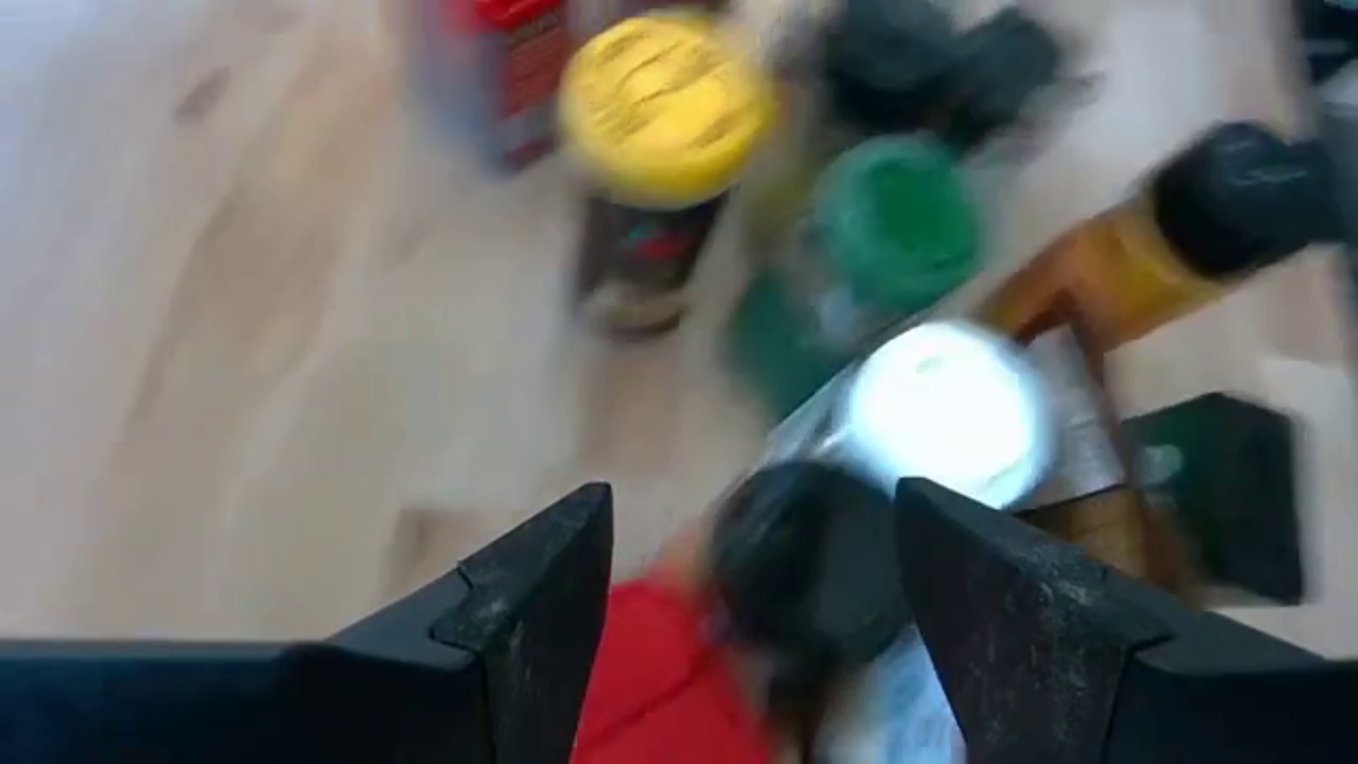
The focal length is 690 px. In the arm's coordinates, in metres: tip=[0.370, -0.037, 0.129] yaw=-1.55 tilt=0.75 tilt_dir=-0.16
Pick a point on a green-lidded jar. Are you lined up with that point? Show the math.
Green-lidded jar: at (879, 251)
Where the gripper would land if lowered vertically: (688, 558)
Gap right in the picture ≈ 0.041 m
Gap up in the picture ≈ 0.068 m
Picture right, in the arm's axes = (cos(yaw), sin(yaw)) = (cos(-1.55), sin(-1.55)) = (0.021, -1.000)
Picture up, in the arm's axes = (-sin(yaw), cos(yaw)) = (1.000, 0.021)
Move = gap right * picture right + gap up * picture up = 0.041 * (0.021, -1.000) + 0.068 * (1.000, 0.021) = (0.069, -0.040) m
Target = tip + move = (0.370, -0.037) + (0.069, -0.040) = (0.439, -0.077) m
Length of the move = sqrt(0.069^2 + (-0.040)^2) = 0.080 m
Lined up (within 0.02 m)? 0.080 >= 0.02, so no
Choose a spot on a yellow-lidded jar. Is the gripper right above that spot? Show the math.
Yellow-lidded jar: at (667, 98)
Where the gripper would land if lowered vertically: (688, 558)
Gap right in the picture ≈ -0.011 m
Gap up in the picture ≈ 0.103 m
Picture right, in the arm's axes = (cos(yaw), sin(yaw)) = (cos(-1.55), sin(-1.55)) = (0.021, -1.000)
Picture up, in the arm's axes = (-sin(yaw), cos(yaw)) = (1.000, 0.021)
Move = gap right * picture right + gap up * picture up = -0.011 * (0.021, -1.000) + 0.103 * (1.000, 0.021) = (0.103, 0.013) m
Target = tip + move = (0.370, -0.037) + (0.103, 0.013) = (0.473, -0.024) m
Length of the move = sqrt(0.103^2 + 0.013^2) = 0.104 m
Lined up (within 0.02 m)? 0.104 >= 0.02, so no
